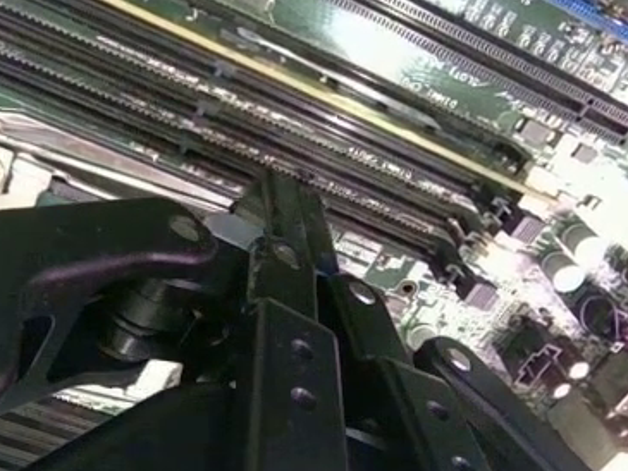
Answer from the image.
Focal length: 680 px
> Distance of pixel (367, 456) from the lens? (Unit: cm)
roughly 9.0 cm
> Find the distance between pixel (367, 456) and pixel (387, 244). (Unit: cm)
roughly 9.8 cm
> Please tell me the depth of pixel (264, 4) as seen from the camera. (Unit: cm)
roughly 15.5 cm
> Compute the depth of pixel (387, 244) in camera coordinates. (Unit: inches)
roughly 7.2 in
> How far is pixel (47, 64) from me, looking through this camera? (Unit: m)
roughly 0.154 m
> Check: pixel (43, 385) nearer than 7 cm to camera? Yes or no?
no
